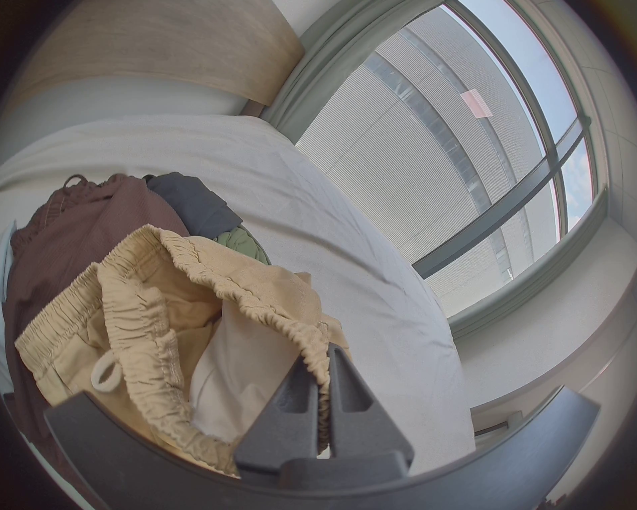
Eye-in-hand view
Answer this for the image: the surface at (185,124) closer to the camera than the surface at (382,169)?
A. Yes
B. No
A
Need depth of the surface at (389,304) from the camera.
A. 33.8 centimeters
B. 54.0 centimeters
B
Range to the surface at (415,278)?
A. 104.0 centimeters
B. 55.2 centimeters
A
What's the depth of the surface at (415,210) in this frame?
A. 191.2 centimeters
B. 113.5 centimeters
B
From the camera, how far is the surface at (468,214)?
A. 188.1 centimeters
B. 106.2 centimeters
B
What's the depth to the surface at (392,333)?
A. 8.0 centimeters
B. 14.2 centimeters
C. 25.1 centimeters
D. 44.4 centimeters
D
